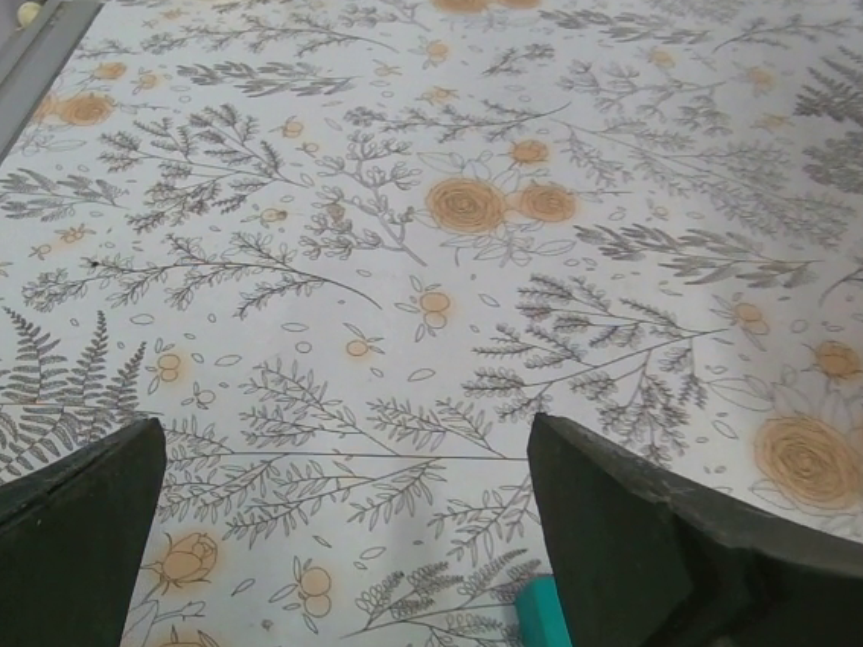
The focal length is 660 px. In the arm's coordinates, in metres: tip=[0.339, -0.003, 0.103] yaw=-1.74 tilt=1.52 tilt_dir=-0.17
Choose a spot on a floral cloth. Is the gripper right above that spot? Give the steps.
Floral cloth: pixel (391, 212)
Spot straight below the gripper: (345, 568)
Error right in the image ≈ 0.022 m
Error up in the image ≈ 0.173 m
Image right, in the arm's axes = (cos(yaw), sin(yaw)) = (cos(-1.74), sin(-1.74)) = (-0.168, -0.986)
Image up, in the arm's axes = (-sin(yaw), cos(yaw)) = (0.986, -0.168)
Move = error right * image right + error up * image up = 0.022 * (-0.168, -0.986) + 0.173 * (0.986, -0.168) = (0.167, -0.051) m
Target = tip + move = (0.339, -0.003) + (0.167, -0.051) = (0.506, -0.054) m
Distance to move = sqrt(0.167^2 + (-0.051)^2) = 0.175 m
Lined up (within 0.02 m)? 0.175 >= 0.02, so no
